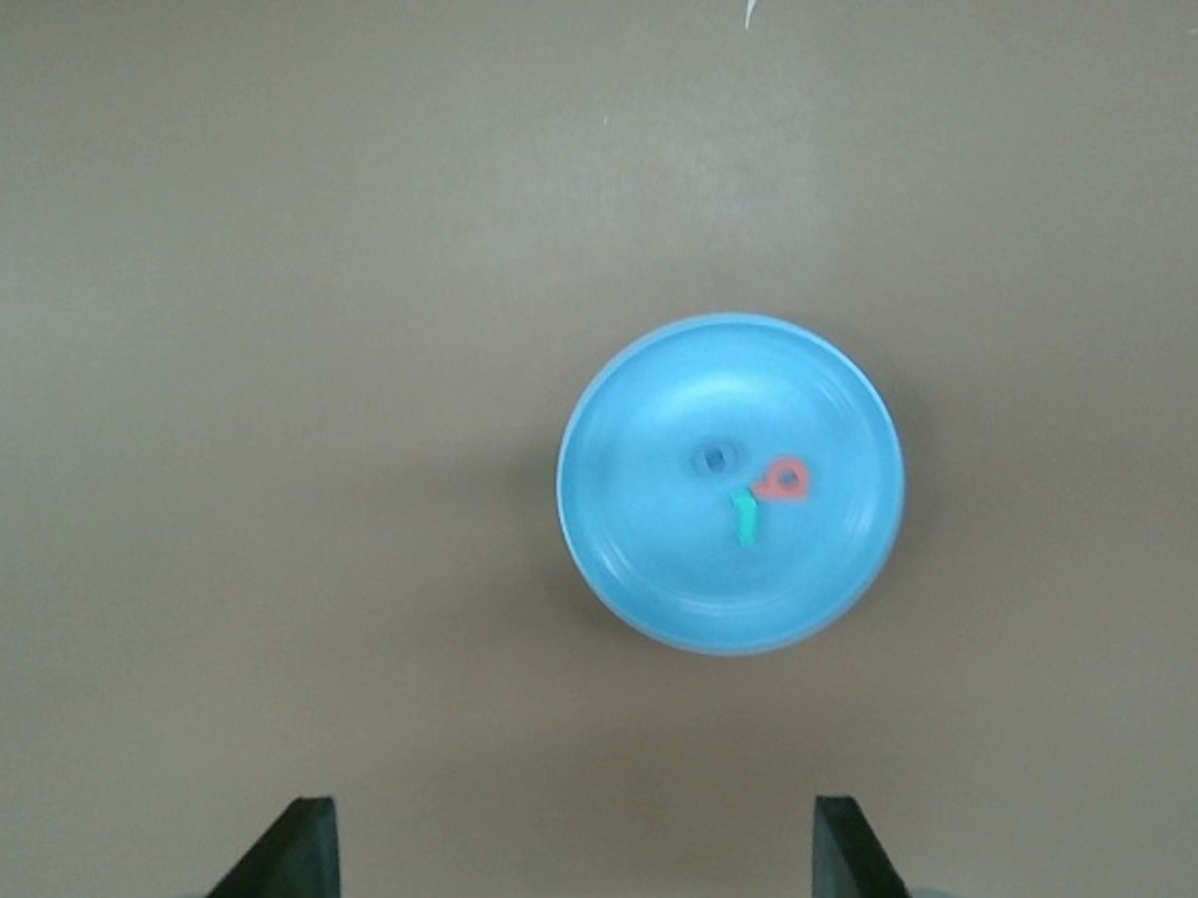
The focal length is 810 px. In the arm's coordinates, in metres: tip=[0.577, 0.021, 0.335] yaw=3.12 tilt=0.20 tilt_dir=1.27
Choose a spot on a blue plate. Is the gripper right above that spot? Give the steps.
Blue plate: at (665, 584)
Spot straight below the gripper: (642, 459)
Error right in the picture ≈ 0.013 m
Error up in the picture ≈ -0.077 m
Picture right, in the arm's axes = (cos(yaw), sin(yaw)) = (cos(3.12), sin(3.12)) = (-1.000, 0.022)
Picture up, in the arm's axes = (-sin(yaw), cos(yaw)) = (-0.022, -1.000)
Move = error right * picture right + error up * picture up = 0.013 * (-1.000, 0.022) + (-0.077) * (-0.022, -1.000) = (-0.011, 0.077) m
Goal = tip + move = (0.577, 0.021) + (-0.011, 0.077) = (0.566, 0.098) m
Length of the move = sqrt((-0.011)^2 + 0.077^2) = 0.078 m
Lined up (within 0.02 m)? 0.078 >= 0.02, so no
